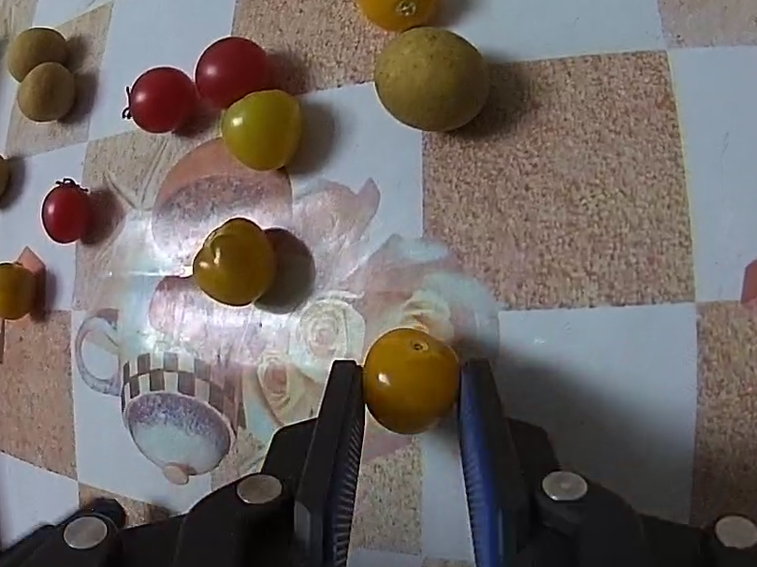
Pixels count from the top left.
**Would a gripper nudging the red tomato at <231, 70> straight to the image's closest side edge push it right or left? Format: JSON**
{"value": "left"}

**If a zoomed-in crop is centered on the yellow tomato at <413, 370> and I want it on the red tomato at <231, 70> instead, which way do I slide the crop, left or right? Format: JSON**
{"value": "left"}

